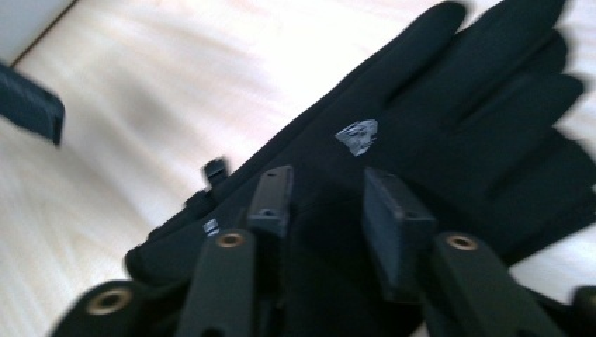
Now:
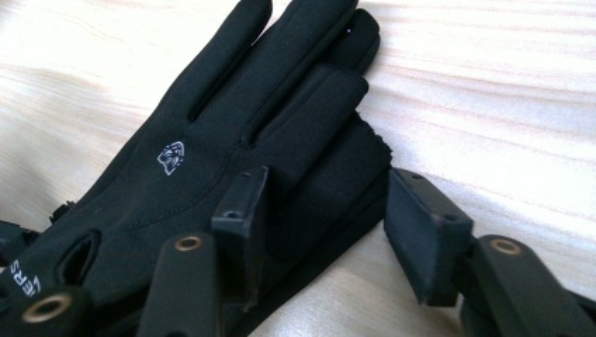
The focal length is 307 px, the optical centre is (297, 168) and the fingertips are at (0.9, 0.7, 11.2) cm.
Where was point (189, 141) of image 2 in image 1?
[383, 121]
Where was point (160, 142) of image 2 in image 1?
[345, 119]
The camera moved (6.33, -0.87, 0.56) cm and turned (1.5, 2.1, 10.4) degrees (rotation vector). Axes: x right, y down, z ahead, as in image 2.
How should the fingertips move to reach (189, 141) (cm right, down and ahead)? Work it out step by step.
In image 1: (383, 121)
Lens distortion: small
Without the rotation = (383, 121) rotated by (-1.5, -2.1, -10.4) degrees = (362, 116)
Disparity in x = 362 - 189 = 173 px
Pixels from centre = 362 - 297 = 65 px
Depth = (focal length * move right - pixels from centre * move ahead) / disparity = (307 * 6.33 - 65 * 0.56) / 173 = (1943.31 - 36.4) / 173 = 1906.91 / 173 = 11.0 cm
Right of the camera = (x - centre x) * depth / focal length = (189 - 297) * 11.0 / 307 = -3.9 cm
Down from the camera = (y - centre y) * depth / focal length = (141 - 168) * 11.0 / 307 = -1.0 cm
Offset = (right, down, depth) - fingertips = (-3.9, -1.0, 11.0) - (0.9, 0.7, 11.2) = (-4.8, -1.7, -0.2) cm
Would closing now pinch that exact spot? maybe
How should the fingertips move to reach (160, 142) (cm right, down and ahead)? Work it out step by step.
In image 1: (345, 119)
Lens distortion: small
Without the rotation = (345, 119) rotated by (-1.5, -2.1, -10.4) degrees = (325, 121)
Disparity in x = 325 - 160 = 165 px
Pixels from centre = 325 - 297 = 28 px
Depth = (focal length * move right - pixels from centre * move ahead) / disparity = (307 * 6.33 - 28 * 0.56) / 165 = (1943.31 - 15.68) / 165 = 1927.63 / 165 = 11.7 cm
Right of the camera = (x - centre x) * depth / focal length = (160 - 297) * 11.7 / 307 = -5.2 cm
Down from the camera = (y - centre y) * depth / focal length = (142 - 168) * 11.7 / 307 = -1.0 cm
Offset = (right, down, depth) - fingertips = (-5.2, -1.0, 11.7) - (0.9, 0.7, 11.2) = (-6.1, -1.7, 0.5) cm
Would closing now pinch that exact spot? no
